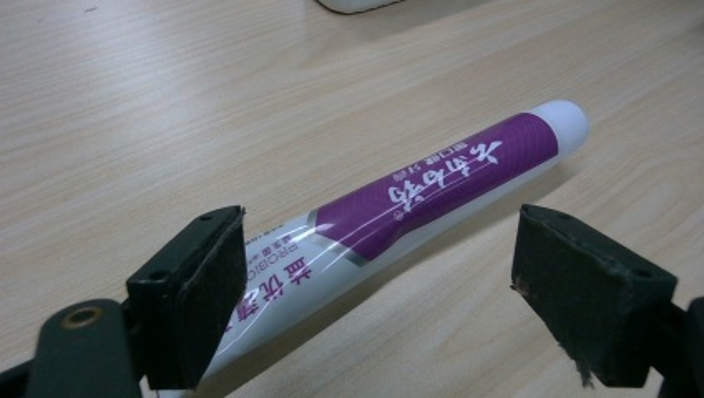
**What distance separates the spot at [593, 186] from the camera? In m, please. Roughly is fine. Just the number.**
0.18

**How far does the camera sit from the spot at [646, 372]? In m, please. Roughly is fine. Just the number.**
0.06

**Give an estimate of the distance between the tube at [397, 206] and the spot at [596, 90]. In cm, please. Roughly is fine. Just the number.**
18

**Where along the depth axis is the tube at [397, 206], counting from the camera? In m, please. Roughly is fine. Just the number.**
0.13

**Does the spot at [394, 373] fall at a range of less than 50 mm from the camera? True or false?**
False.

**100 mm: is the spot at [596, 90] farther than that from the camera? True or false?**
True.

